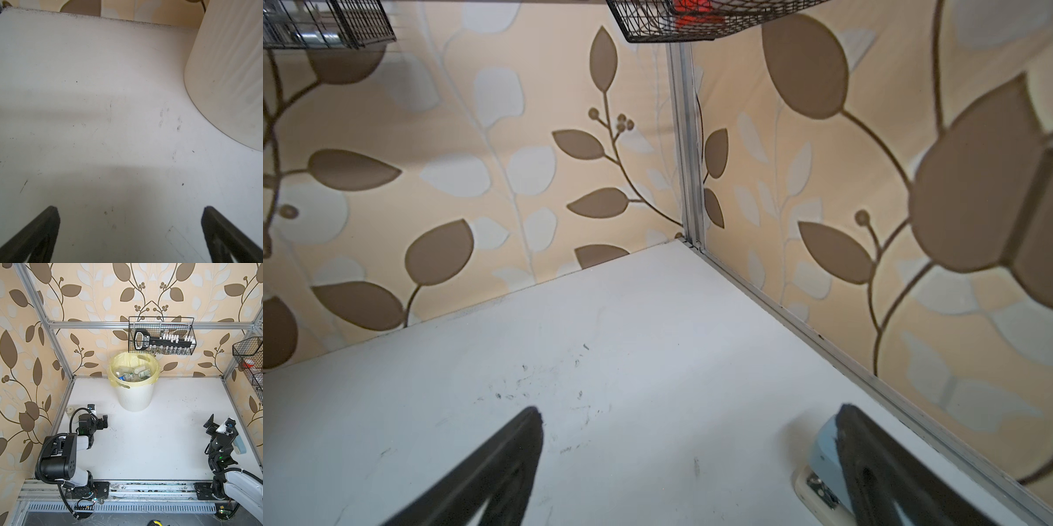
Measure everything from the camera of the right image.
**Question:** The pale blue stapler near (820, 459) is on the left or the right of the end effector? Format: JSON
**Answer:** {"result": "right"}

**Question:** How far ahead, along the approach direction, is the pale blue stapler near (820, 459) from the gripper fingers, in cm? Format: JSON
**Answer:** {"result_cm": 4.7}

